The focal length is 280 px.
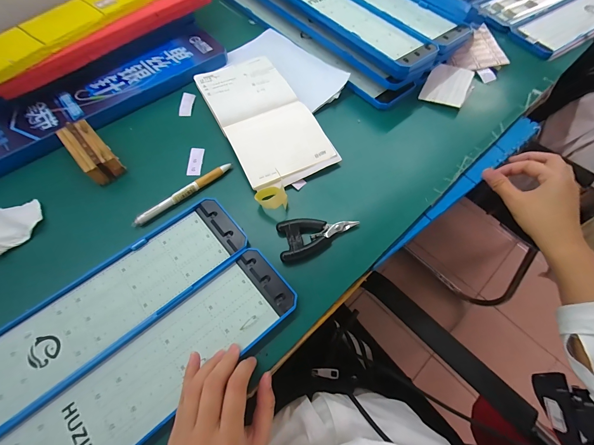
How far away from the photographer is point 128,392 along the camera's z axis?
10.31 inches

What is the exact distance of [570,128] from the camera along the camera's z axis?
0.59 m

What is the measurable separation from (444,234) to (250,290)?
124.3cm

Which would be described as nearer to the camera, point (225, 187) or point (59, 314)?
point (59, 314)

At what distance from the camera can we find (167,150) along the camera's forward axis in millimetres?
406

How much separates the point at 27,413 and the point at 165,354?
0.12 metres

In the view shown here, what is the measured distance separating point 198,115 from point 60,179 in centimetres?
20.0

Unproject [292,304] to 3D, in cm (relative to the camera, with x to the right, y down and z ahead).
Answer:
(-0.5, 8.6, 29.3)

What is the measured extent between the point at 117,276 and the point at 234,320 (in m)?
0.14

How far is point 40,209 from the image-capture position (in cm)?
34.6

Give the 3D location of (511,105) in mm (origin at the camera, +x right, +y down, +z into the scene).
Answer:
(343, -187, 449)

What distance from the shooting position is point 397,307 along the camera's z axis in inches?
16.88

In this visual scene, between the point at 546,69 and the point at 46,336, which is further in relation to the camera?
the point at 546,69

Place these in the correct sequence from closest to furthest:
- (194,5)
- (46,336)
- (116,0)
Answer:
(46,336), (116,0), (194,5)

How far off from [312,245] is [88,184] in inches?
12.01

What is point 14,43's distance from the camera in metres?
0.37

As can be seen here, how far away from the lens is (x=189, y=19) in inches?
20.07

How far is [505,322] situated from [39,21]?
4.760 feet

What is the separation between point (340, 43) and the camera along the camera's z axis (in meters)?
0.47

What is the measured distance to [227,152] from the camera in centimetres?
40.0

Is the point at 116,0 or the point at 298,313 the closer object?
the point at 298,313

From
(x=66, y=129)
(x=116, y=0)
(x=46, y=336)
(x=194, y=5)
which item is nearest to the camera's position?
(x=46, y=336)

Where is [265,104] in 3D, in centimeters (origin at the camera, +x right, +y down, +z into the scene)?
(-4.7, -17.8, 42.1)
